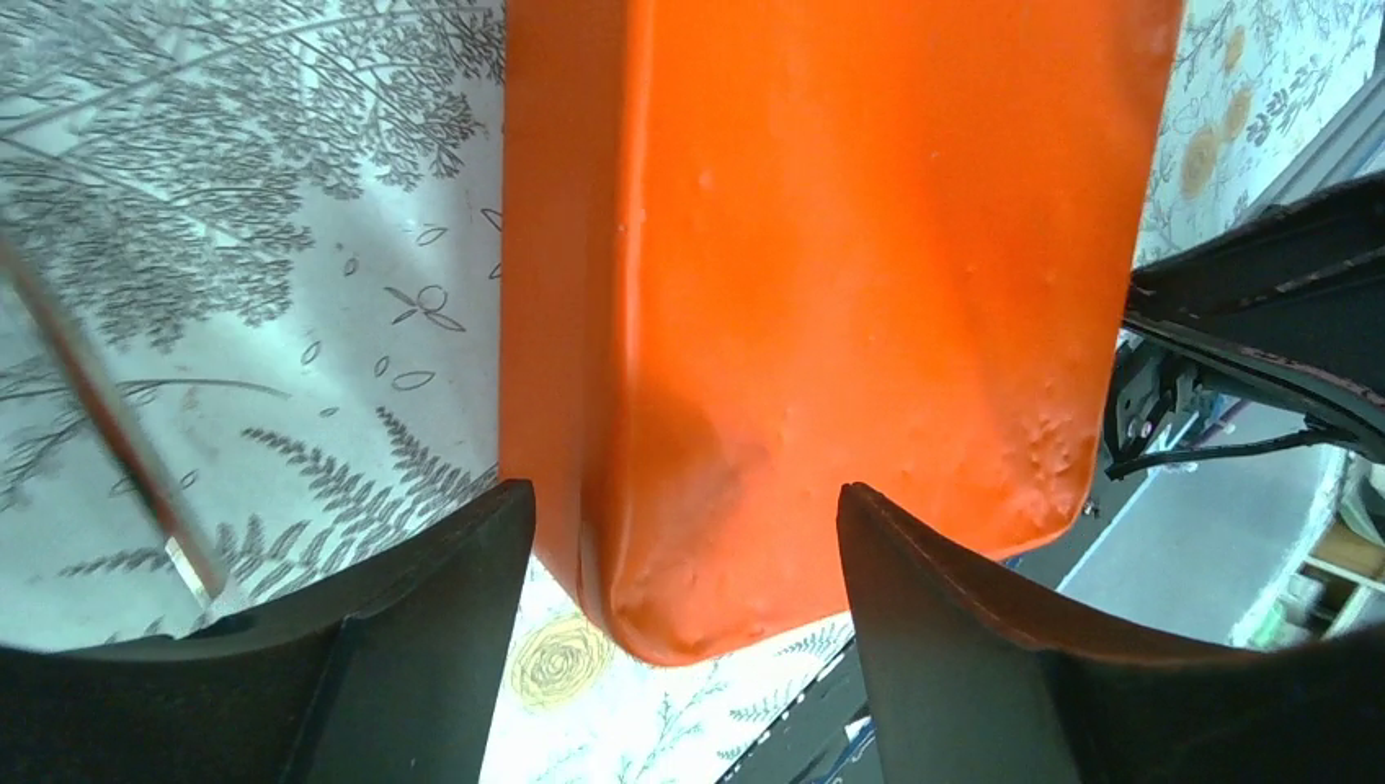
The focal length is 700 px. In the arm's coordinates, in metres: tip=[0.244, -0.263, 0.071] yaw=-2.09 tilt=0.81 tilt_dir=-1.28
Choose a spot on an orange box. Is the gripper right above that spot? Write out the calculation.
Orange box: at (823, 183)
Going straight down, the gripper lands at: (685, 487)
Error right in the picture ≈ 0.035 m
Error up in the picture ≈ 0.062 m
Picture right, in the arm's axes = (cos(yaw), sin(yaw)) = (cos(-2.09), sin(-2.09)) = (-0.496, -0.868)
Picture up, in the arm's axes = (-sin(yaw), cos(yaw)) = (0.868, -0.496)
Move = error right × picture right + error up × picture up = 0.035 × (-0.496, -0.868) + 0.062 × (0.868, -0.496) = (0.036, -0.061) m
New position = tip + move = (0.244, -0.263) + (0.036, -0.061) = (0.280, -0.324) m
Distance to move = √(0.036² + (-0.061)²) = 0.071 m
Lined up (within 0.02 m)? 0.071 ≥ 0.02, so no
